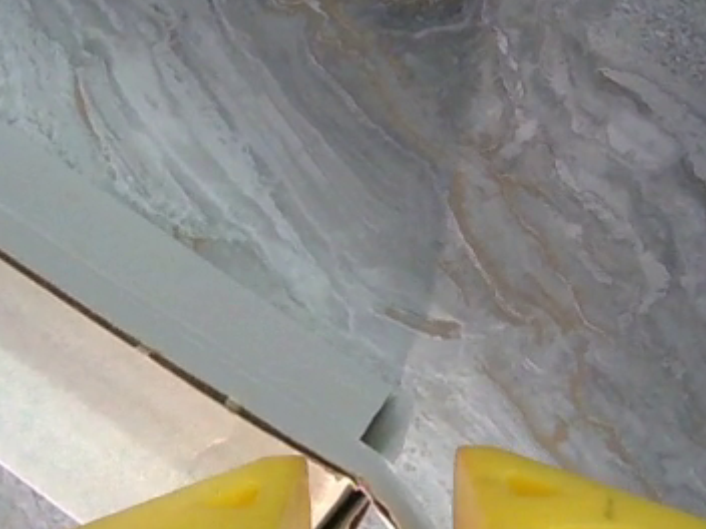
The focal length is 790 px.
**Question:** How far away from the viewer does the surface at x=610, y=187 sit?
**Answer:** Approx. 24.9 centimeters

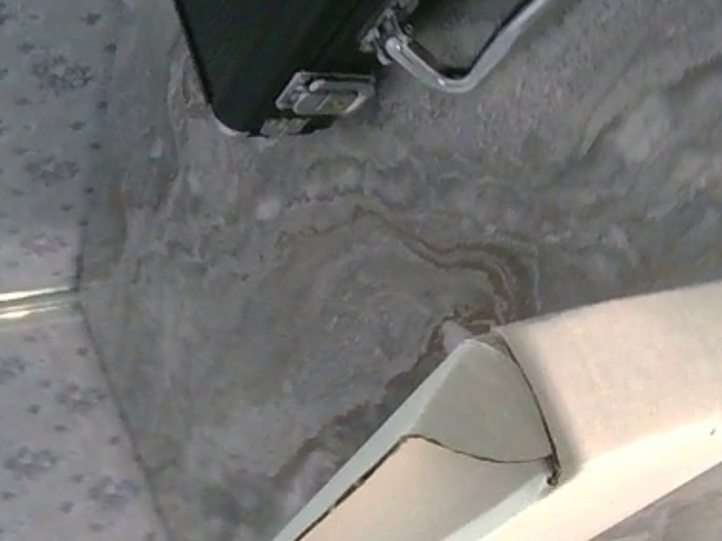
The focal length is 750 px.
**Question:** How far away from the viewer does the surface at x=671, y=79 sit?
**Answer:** Approx. 22.9 centimeters

